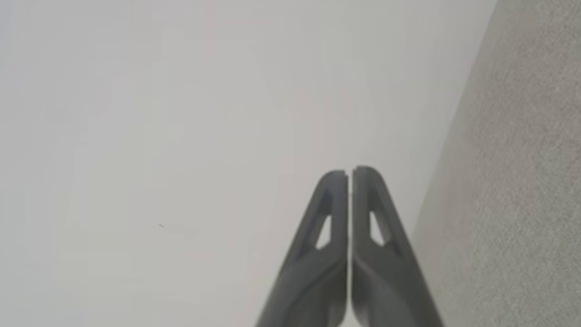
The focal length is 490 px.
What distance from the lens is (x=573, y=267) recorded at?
0.220 metres

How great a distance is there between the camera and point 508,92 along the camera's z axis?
0.311m

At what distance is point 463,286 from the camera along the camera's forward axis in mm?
343

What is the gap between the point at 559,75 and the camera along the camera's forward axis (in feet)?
0.812

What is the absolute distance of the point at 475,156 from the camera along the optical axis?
0.355m

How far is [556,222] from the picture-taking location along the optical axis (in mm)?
236

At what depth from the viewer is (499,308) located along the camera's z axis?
11.33 inches

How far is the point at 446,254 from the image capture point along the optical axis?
1.278 ft

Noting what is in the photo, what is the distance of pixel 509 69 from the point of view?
0.314 meters
